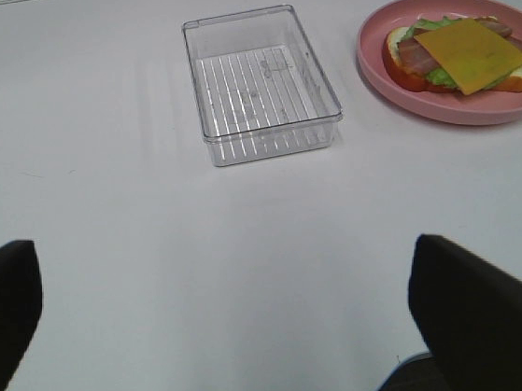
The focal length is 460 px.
Prompt: From fingertips to the pink plate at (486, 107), what's the distance?
Response: 45 cm

